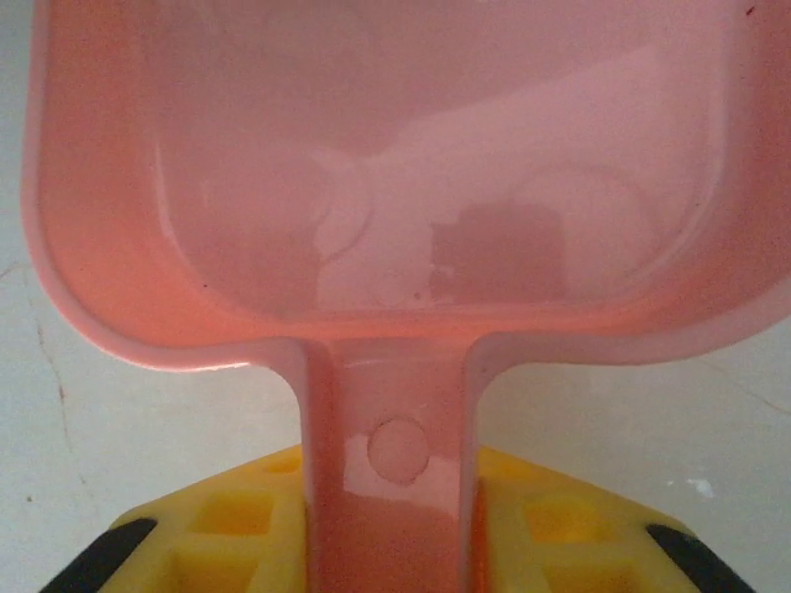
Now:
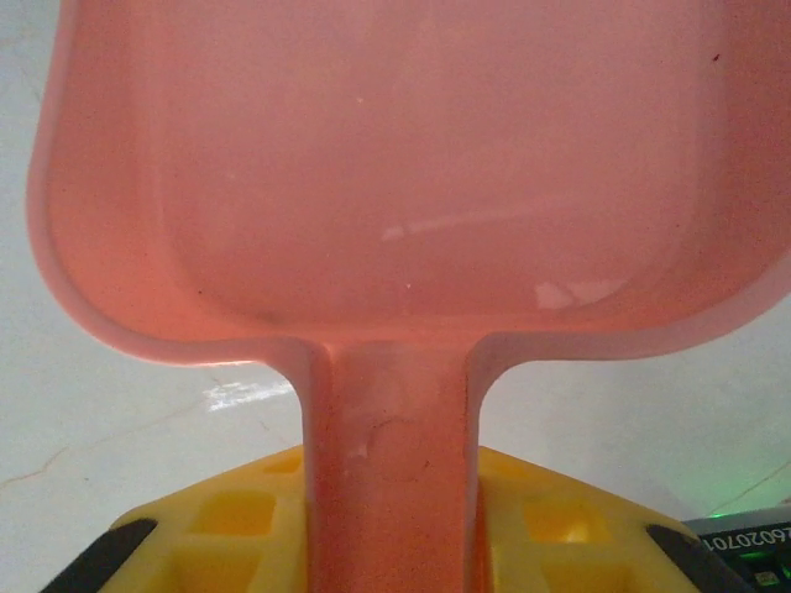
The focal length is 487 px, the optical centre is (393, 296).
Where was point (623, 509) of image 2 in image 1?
on the gripper
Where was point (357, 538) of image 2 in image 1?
moved
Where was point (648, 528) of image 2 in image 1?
on the gripper
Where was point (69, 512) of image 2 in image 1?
out of view
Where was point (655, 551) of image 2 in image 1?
on the gripper
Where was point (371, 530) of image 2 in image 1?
moved
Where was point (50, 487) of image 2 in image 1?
out of view
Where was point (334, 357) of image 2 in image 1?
moved
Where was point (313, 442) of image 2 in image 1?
on the gripper
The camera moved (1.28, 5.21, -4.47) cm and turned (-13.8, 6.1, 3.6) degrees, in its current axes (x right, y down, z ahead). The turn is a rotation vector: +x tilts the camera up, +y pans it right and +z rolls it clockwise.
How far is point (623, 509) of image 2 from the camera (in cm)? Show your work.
Same point in image 1: it moves with the camera, so can't triangulate
Depth by eye: about 7.1 cm
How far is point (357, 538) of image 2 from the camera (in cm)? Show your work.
Same point in image 1: it moved, so can't triangulate
Depth by eye: about 6.9 cm
